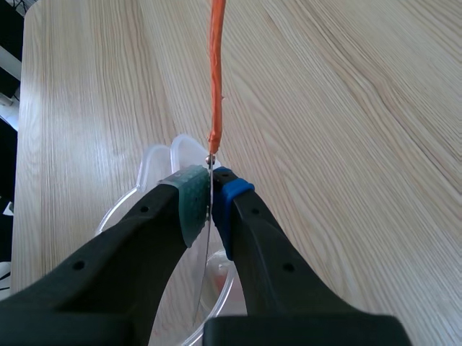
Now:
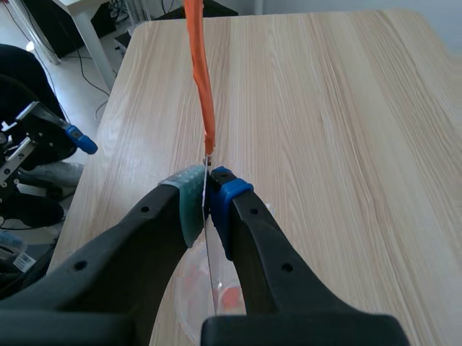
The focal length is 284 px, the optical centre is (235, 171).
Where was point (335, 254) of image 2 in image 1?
[343, 176]
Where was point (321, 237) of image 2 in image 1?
[318, 161]
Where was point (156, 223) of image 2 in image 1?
on the gripper
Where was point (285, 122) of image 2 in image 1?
[226, 41]
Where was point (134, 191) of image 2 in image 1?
[76, 199]
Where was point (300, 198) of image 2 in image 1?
[275, 124]
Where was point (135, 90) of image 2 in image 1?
[45, 84]
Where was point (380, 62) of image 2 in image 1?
out of view
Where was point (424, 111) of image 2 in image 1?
out of view
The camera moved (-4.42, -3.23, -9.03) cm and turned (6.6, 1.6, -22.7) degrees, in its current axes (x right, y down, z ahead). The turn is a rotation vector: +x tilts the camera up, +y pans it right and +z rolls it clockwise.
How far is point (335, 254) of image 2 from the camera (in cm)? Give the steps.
Match in image 1: (343, 176)
Lens distortion: small
With the camera's turn undone = (343, 176) rotated by (-6.6, -1.6, 22.7) degrees = (319, 248)
Parallax in x = 319 - 335 = -16 px
Pixels from centre = 319 - 235 = 84 px
Depth = (focal length * move right - pixels from centre * move ahead) / parallax = (284 * (-4.42) - 84 * (-9.03)) / (-16) = (-1255.28 - (-758.52)) / (-16) = -496.76 / (-16) = 31.0 cm
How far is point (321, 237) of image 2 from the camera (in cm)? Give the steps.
Match in image 1: (318, 161)
Lens distortion: small
With the camera's turn undone = (318, 161) rotated by (-6.6, -1.6, 22.7) degrees = (301, 224)
Parallax in x = 301 - 321 = -20 px
Pixels from centre = 301 - 235 = 66 px
Depth = (focal length * move right - pixels from centre * move ahead) / parallax = (284 * (-4.42) - 66 * (-9.03)) / (-20) = (-1255.28 - (-595.98)) / (-20) = -659.3 / (-20) = 33.0 cm
